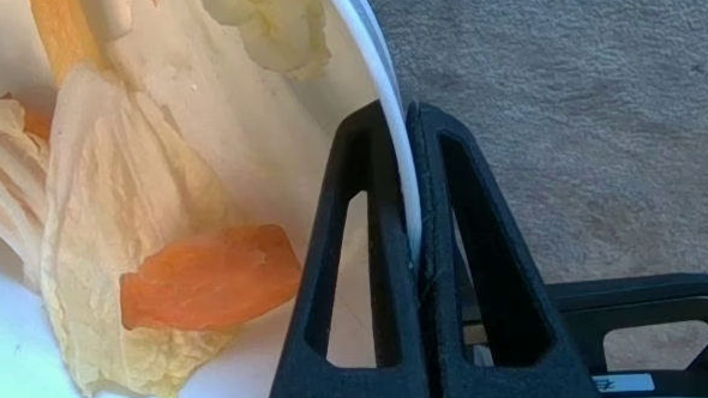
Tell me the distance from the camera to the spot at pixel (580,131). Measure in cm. Around 76.3 cm.
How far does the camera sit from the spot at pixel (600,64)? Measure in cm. Around 73.3 cm.
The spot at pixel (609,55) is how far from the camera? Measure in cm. Around 72.9 cm.
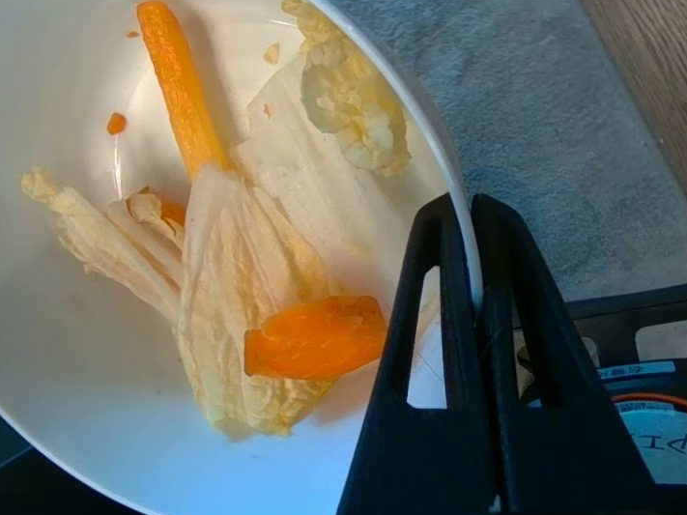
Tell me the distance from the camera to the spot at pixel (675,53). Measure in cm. Around 65.4 cm.
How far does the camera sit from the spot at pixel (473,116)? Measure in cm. Around 75.1 cm.
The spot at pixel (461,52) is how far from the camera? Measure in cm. Around 73.0 cm.
